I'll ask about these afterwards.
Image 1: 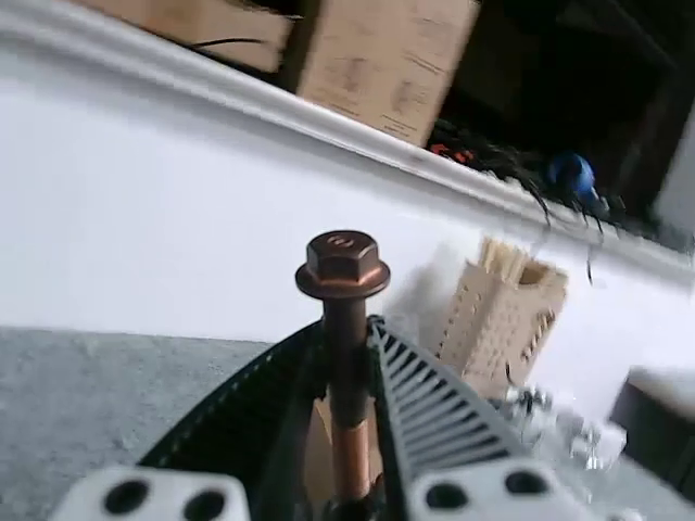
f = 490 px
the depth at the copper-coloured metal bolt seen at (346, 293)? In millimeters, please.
113 mm
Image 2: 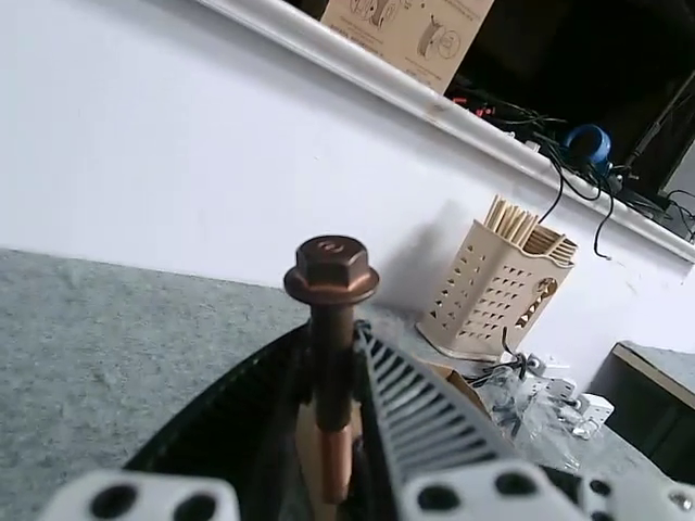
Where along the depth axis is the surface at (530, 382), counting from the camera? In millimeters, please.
561 mm
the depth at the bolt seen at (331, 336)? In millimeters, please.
111 mm
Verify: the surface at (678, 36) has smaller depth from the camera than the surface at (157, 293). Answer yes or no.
No
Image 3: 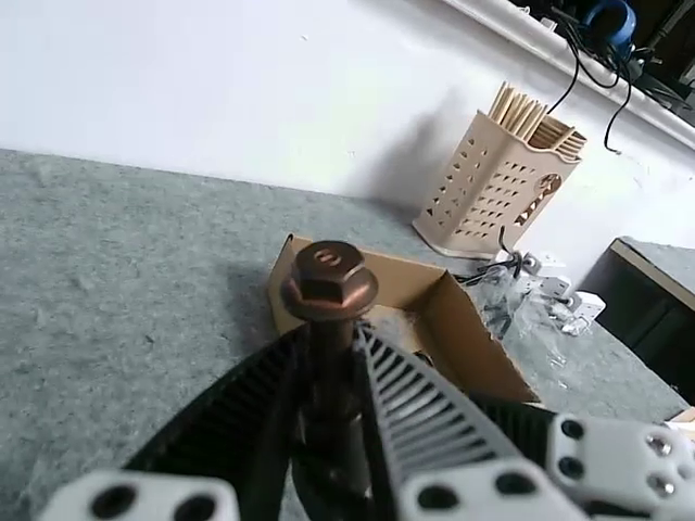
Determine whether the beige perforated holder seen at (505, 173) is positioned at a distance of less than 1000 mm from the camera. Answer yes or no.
Yes
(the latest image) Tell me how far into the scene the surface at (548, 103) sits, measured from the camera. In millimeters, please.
688 mm
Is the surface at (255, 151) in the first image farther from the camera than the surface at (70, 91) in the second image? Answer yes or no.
Yes
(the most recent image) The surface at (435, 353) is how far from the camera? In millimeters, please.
400 mm
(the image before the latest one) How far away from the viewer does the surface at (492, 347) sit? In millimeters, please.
628 mm
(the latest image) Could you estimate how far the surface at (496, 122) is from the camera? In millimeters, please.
550 mm
